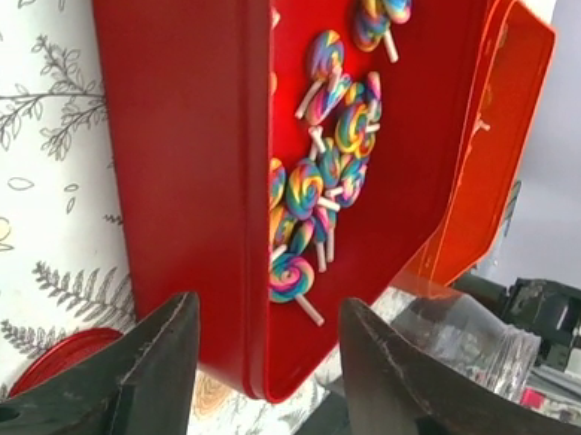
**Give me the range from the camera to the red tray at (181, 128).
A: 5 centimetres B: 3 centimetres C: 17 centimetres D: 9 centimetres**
C

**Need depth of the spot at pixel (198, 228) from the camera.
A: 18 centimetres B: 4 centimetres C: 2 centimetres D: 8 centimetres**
A

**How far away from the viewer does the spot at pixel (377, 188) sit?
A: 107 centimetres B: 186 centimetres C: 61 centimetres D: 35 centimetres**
D

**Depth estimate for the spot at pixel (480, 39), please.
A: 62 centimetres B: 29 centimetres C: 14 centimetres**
B

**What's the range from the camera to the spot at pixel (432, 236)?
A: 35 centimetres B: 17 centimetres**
A

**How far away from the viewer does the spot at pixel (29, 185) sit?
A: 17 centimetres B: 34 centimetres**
A

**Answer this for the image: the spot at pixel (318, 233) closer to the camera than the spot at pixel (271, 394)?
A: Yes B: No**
B

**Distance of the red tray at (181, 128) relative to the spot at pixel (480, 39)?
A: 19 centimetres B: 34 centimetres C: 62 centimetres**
A

